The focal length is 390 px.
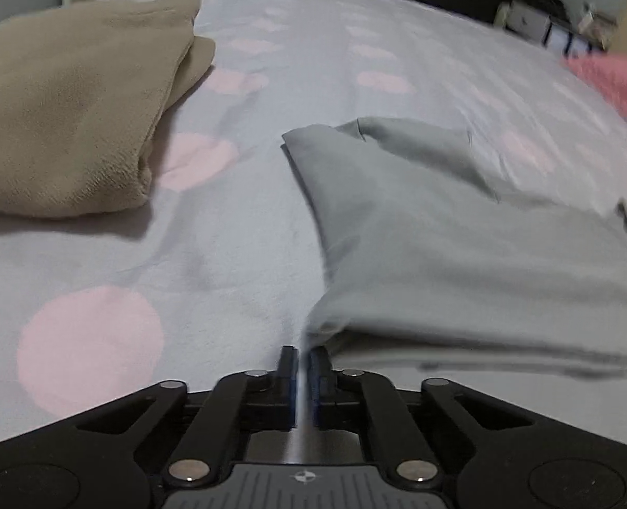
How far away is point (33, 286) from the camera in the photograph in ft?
0.526

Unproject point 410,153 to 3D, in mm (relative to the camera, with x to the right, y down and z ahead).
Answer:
(72, -74, 271)

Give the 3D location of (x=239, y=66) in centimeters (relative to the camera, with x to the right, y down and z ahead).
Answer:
(-8.1, -20.9, 38.7)

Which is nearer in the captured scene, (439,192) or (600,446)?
(600,446)

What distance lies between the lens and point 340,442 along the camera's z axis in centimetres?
13.5

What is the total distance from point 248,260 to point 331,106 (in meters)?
0.211

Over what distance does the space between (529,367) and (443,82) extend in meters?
0.439

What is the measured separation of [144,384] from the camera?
0.464 ft

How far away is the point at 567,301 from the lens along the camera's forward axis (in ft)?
0.628

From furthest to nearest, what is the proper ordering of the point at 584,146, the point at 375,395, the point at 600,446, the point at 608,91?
the point at 608,91
the point at 584,146
the point at 375,395
the point at 600,446

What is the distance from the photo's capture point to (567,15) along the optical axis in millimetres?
1590

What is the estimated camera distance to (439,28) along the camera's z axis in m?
0.839

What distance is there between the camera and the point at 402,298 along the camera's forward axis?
0.168 m

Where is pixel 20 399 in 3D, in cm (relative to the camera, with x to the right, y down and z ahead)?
(-12.6, 6.2, 12.1)

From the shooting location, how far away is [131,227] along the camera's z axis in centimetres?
19.7

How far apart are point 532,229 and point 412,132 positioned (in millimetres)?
114

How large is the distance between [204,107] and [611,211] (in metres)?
0.431

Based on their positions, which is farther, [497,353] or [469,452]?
[497,353]

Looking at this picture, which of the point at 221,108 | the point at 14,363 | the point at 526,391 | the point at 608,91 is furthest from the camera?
the point at 608,91

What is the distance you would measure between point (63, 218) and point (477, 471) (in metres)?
0.231

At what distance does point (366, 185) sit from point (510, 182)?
16.8 centimetres

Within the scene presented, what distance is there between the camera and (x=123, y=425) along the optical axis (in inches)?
2.94
